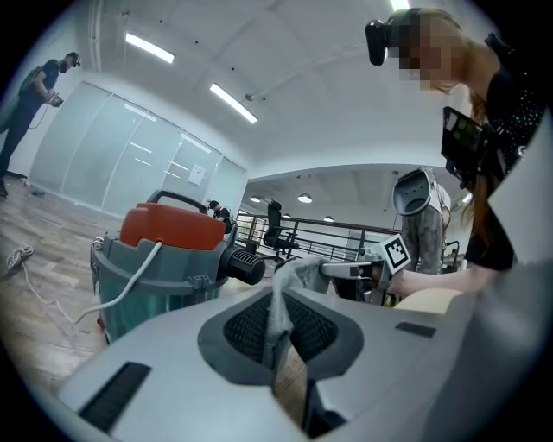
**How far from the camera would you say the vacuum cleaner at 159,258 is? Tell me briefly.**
The vacuum cleaner at 159,258 appears at a camera distance of 0.16 m.

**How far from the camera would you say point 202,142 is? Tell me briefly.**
Point 202,142 appears at a camera distance of 2.96 m.

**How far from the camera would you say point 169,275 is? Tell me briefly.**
Point 169,275 appears at a camera distance of 0.17 m.

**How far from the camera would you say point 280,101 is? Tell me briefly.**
Point 280,101 appears at a camera distance of 2.73 m.

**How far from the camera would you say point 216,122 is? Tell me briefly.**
Point 216,122 appears at a camera distance of 3.11 m.

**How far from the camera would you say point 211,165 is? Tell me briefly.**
Point 211,165 appears at a camera distance of 3.27 m.

